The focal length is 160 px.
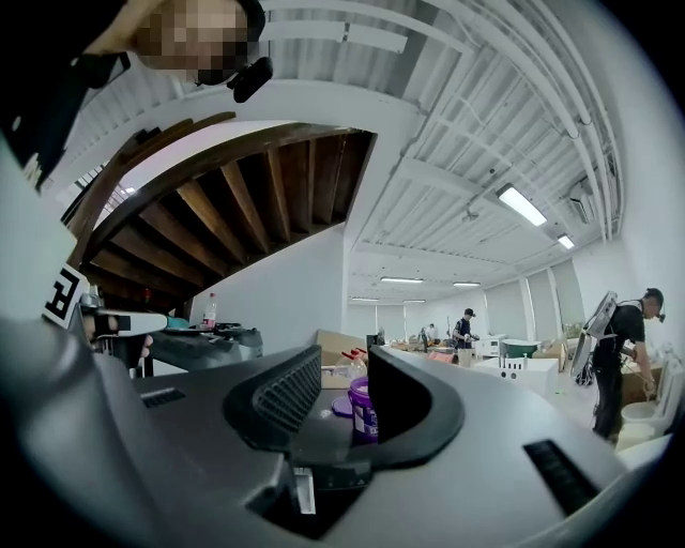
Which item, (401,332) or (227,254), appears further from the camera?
(401,332)

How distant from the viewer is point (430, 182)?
4.196 ft

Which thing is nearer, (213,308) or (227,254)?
(213,308)

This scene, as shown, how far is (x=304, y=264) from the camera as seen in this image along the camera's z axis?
6.119ft

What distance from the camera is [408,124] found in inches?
31.58

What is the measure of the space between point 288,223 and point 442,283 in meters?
4.66

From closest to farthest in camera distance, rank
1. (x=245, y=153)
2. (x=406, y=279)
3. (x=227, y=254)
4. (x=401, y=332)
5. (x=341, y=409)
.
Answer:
1. (x=341, y=409)
2. (x=245, y=153)
3. (x=227, y=254)
4. (x=406, y=279)
5. (x=401, y=332)

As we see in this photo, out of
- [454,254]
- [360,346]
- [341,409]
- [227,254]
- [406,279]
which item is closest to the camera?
[341,409]

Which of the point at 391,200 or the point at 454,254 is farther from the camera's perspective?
the point at 454,254

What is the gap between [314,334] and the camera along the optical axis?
5.501 ft

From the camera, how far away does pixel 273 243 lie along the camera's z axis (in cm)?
179.8

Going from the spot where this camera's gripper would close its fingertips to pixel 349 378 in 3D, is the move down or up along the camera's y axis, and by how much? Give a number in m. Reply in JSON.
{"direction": "down", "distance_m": 0.684}

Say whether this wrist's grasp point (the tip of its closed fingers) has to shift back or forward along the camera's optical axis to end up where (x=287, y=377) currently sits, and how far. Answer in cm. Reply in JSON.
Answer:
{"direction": "back", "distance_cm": 4.3}

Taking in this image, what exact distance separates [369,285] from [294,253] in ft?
10.27

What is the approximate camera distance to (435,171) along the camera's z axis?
1.27 meters

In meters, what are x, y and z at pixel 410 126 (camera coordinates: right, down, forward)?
(0.445, -0.936, 0.814)

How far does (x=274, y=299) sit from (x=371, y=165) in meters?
1.59

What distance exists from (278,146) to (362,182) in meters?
0.79

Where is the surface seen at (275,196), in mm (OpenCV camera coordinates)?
(-513, -558, 1129)

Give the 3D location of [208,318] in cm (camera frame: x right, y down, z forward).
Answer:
(-69.5, 25.5, 67.7)

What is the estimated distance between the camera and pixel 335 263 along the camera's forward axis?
1992 millimetres

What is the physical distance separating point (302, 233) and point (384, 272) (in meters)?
2.86

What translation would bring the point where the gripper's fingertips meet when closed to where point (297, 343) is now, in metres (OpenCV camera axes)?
(-0.477, 0.732, 1.493)

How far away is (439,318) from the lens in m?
5.00

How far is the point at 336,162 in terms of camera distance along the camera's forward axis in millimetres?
1164

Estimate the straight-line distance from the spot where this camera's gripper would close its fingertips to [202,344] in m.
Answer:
0.72

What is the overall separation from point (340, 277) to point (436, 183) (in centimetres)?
143.7
